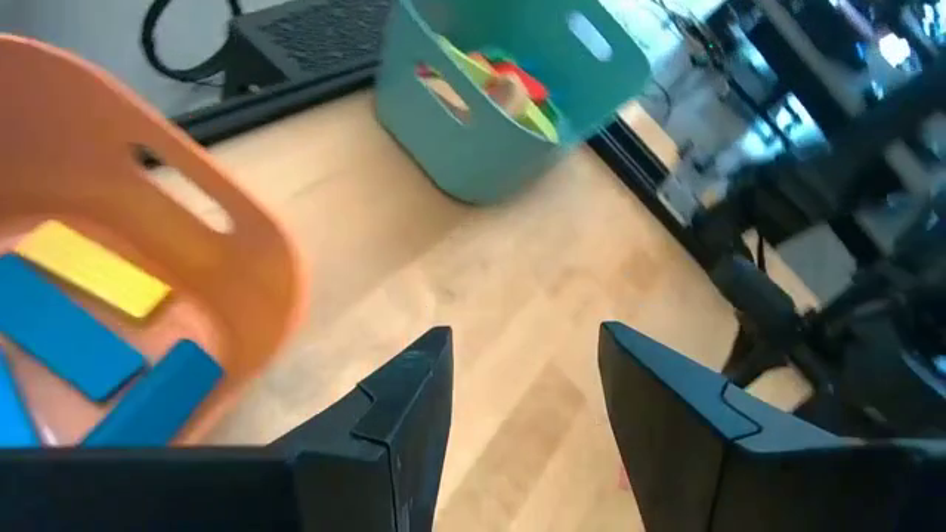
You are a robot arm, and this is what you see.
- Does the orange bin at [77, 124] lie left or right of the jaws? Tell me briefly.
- Left.
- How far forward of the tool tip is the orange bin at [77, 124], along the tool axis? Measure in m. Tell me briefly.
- 0.139 metres in the pointing direction.
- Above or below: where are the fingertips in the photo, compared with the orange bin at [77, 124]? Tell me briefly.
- The fingertips appear below the orange bin at [77, 124] in the photo.
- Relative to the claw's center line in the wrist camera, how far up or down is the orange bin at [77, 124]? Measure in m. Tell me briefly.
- Go 0.044 metres up.
